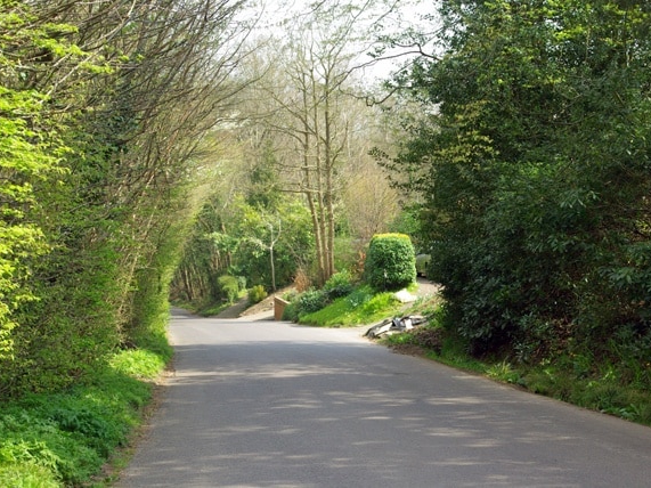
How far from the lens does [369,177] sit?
49114 millimetres

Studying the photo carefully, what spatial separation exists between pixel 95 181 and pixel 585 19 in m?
9.42

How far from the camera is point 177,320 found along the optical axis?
50917mm

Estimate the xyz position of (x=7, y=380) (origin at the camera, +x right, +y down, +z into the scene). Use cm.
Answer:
(-338, 145, 906)

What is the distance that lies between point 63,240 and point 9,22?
4.42 metres

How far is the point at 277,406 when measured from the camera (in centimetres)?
1228

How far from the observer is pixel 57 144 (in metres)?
9.21

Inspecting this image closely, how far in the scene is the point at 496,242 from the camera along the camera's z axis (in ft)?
53.4

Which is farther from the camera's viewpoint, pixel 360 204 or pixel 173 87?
pixel 360 204

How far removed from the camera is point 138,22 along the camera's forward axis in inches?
456

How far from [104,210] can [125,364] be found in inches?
208

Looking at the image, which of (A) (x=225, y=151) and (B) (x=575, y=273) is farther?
(A) (x=225, y=151)

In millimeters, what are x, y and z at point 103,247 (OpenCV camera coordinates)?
(-3212, 58, 12312)

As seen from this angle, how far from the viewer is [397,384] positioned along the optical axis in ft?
48.2

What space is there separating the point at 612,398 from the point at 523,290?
16.0 ft

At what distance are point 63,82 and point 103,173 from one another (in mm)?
2249

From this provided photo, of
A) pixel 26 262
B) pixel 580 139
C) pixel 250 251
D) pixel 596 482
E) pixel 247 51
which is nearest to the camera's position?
pixel 596 482

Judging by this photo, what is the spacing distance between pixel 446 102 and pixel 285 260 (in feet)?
129

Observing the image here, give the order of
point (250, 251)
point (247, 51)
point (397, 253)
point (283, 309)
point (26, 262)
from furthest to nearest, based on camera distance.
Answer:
point (250, 251)
point (283, 309)
point (397, 253)
point (247, 51)
point (26, 262)

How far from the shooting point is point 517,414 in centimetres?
1113

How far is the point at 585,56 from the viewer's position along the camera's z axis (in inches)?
631

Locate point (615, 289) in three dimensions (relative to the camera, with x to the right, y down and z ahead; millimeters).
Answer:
(4394, 683, 12894)

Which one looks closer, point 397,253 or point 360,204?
point 397,253
